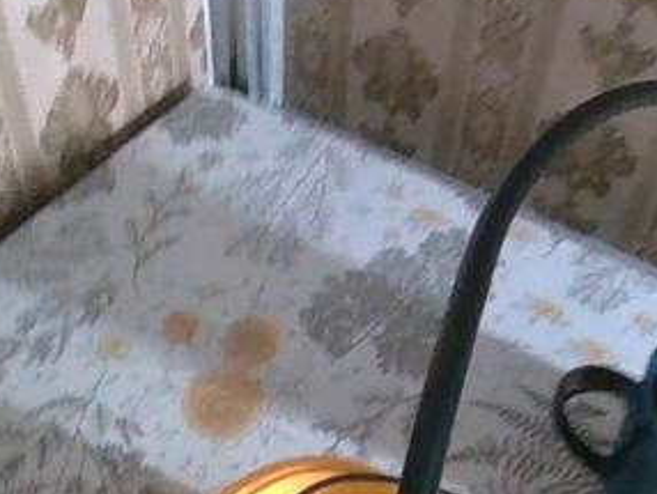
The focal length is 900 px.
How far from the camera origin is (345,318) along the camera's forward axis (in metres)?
0.49

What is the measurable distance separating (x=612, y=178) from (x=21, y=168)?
14.34 inches

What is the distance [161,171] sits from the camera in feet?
1.86

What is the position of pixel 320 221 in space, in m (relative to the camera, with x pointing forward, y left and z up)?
(0.542, 0.004, 0.015)

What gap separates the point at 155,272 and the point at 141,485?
135 mm

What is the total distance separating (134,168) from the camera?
56.8 cm

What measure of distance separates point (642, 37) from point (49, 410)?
0.38 meters

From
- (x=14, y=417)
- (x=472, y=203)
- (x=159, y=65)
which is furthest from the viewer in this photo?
(x=159, y=65)

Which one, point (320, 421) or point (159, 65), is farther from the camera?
point (159, 65)

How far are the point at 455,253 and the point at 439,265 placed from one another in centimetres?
1.4

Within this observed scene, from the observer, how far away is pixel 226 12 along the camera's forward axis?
626 mm

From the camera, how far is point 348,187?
565mm

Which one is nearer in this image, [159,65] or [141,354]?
[141,354]

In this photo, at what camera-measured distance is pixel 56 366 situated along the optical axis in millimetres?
459

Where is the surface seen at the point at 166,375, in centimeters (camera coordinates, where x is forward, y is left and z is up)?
(45.8, 8.2, -6.6)

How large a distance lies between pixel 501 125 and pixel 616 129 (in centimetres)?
7.9

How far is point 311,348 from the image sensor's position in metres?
0.47

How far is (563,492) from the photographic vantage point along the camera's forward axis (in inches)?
16.47

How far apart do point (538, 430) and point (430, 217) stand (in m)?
0.16

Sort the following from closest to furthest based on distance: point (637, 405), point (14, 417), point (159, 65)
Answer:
point (637, 405)
point (14, 417)
point (159, 65)

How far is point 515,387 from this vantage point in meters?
0.46

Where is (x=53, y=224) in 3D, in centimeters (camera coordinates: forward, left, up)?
(53.0, 15.9, 1.3)

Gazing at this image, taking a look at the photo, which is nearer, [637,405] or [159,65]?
[637,405]
